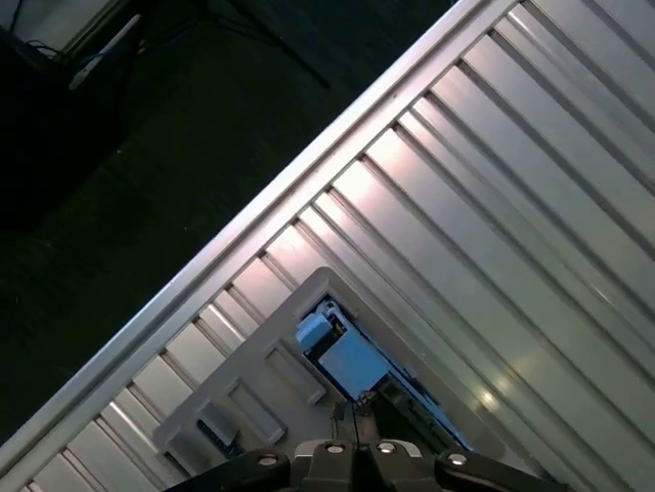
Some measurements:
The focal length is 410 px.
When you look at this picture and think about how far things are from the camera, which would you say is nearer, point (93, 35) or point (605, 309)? Point (605, 309).
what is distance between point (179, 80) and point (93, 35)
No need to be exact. 23 cm.
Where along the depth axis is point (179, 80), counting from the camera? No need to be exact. 118 cm.
